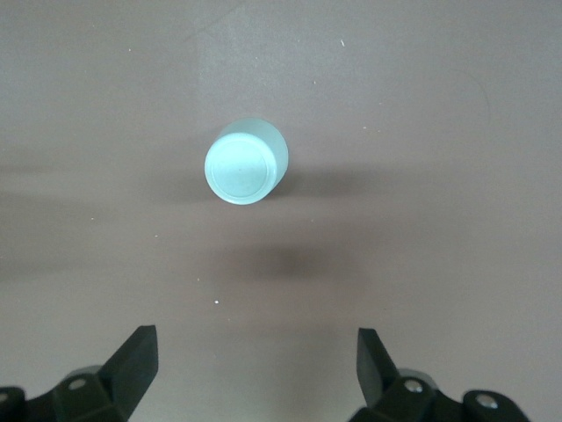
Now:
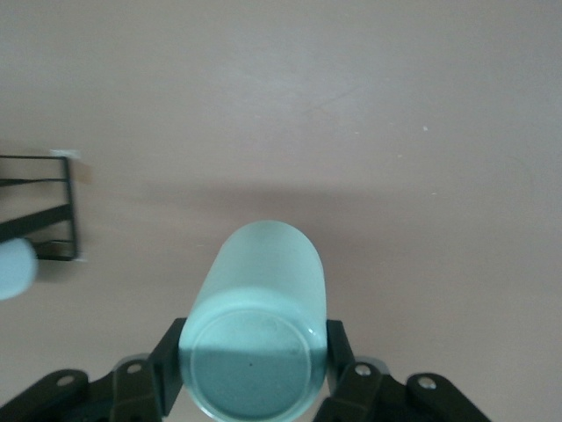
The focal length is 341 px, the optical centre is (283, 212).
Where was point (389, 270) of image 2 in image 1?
[321, 229]
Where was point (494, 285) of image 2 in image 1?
[452, 237]
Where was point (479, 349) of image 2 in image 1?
[442, 315]
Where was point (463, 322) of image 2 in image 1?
[419, 285]
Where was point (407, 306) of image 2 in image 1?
[349, 271]
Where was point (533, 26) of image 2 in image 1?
out of view
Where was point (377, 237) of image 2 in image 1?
[300, 191]
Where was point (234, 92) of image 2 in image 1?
[94, 22]
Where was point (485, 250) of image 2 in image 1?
[436, 194]
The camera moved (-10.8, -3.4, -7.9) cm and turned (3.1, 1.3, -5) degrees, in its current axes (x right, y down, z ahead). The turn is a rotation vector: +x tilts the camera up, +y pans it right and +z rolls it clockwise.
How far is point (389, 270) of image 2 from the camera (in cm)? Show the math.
In image 1: (321, 229)
Lens distortion: small
With the camera's turn undone = (321, 229) rotated by (-3.1, -1.3, 5) degrees = (311, 250)
Disparity in x = 311 - 389 = -78 px
Pixels from centre = 311 - 283 = 28 px
Depth = (focal length · move right - pixels from centre · move ahead) / disparity = (341 · (-10.8) - 28 · (-7.9)) / (-78) = (-3682.8 - (-221.2)) / (-78) = -3461.6 / (-78) = 44.4 cm
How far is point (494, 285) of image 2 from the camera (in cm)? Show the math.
In image 1: (452, 237)
Lens distortion: small
With the camera's turn undone = (452, 237) rotated by (-3.1, -1.3, 5) degrees = (440, 270)
Disparity in x = 440 - 494 = -54 px
Pixels from centre = 440 - 283 = 157 px
Depth = (focal length · move right - pixels from centre · move ahead) / disparity = (341 · (-10.8) - 157 · (-7.9)) / (-54) = (-3682.8 - (-1240.3)) / (-54) = -2442.5 / (-54) = 45.2 cm
